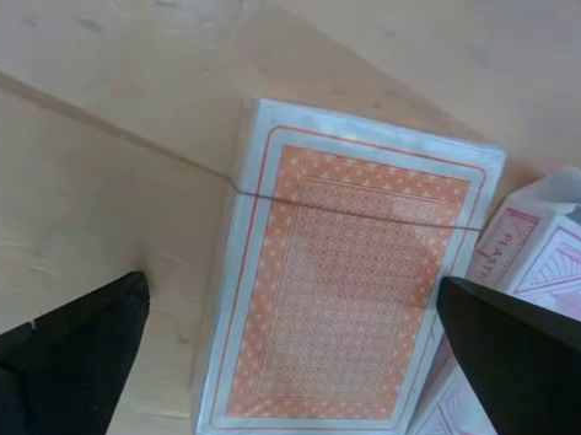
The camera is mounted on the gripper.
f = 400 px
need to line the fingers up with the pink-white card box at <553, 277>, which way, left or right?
right
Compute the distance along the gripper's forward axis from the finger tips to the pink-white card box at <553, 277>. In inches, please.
0.4
